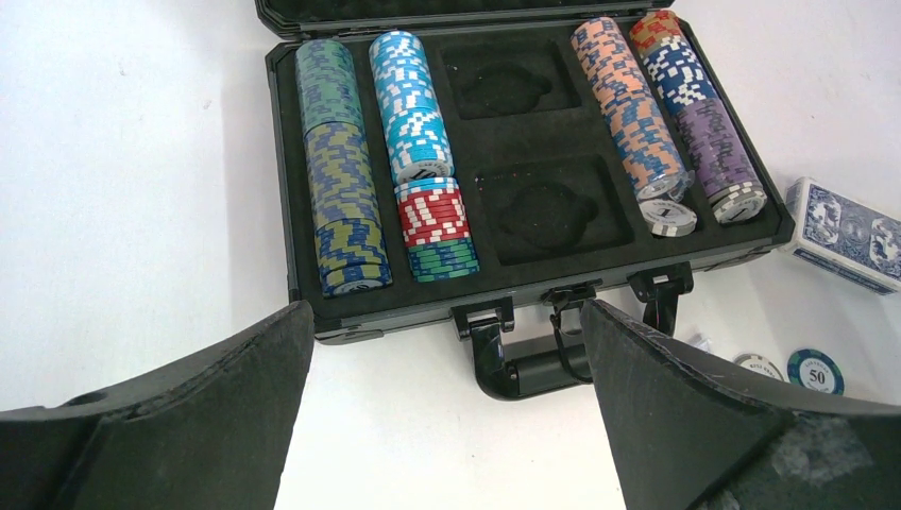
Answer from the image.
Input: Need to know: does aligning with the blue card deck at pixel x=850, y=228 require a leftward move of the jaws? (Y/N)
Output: N
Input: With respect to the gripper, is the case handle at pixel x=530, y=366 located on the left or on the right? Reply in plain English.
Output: Horizontally, the case handle at pixel x=530, y=366 is offset from the gripper to the right.
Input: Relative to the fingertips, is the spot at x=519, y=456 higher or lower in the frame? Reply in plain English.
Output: The spot at x=519, y=456 is lower in the frame.
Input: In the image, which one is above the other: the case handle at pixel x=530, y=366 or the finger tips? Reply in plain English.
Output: The finger tips appear above the case handle at pixel x=530, y=366 in the image.
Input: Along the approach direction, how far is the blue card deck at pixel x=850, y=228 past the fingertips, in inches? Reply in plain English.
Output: Along where the gripper points, the separation between its tips and the blue card deck at pixel x=850, y=228 is 6.3 inches.
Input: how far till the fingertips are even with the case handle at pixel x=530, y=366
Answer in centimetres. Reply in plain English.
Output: Along the gripper's pointing direction, the case handle at pixel x=530, y=366 lies ahead of the fingertips by 4.5 centimetres.
